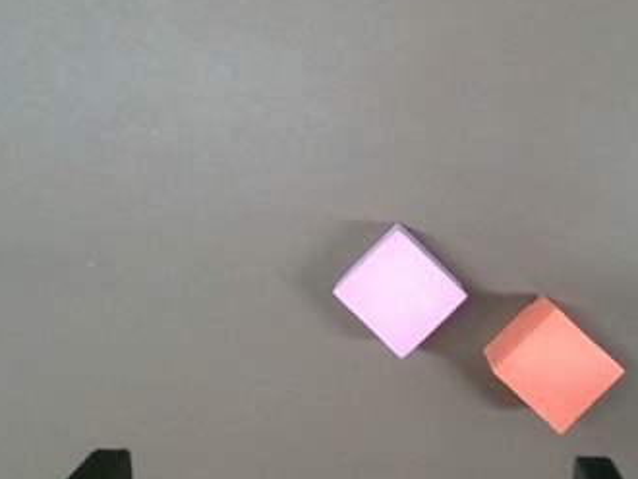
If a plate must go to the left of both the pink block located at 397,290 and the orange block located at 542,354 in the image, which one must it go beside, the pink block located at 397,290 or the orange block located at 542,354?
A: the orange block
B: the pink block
B
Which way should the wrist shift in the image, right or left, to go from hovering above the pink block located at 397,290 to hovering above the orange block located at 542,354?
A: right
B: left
A
